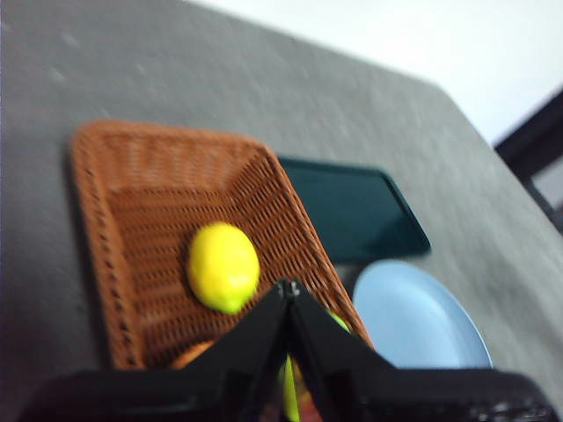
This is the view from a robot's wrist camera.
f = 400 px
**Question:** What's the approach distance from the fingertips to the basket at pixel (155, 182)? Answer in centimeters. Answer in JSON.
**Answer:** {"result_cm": 25.4}

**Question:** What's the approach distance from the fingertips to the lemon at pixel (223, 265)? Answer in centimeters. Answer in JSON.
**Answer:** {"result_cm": 15.8}

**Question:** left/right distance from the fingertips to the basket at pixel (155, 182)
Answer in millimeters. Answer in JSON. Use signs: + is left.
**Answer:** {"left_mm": 127}

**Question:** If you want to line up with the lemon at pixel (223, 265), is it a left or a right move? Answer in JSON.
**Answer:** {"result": "left"}

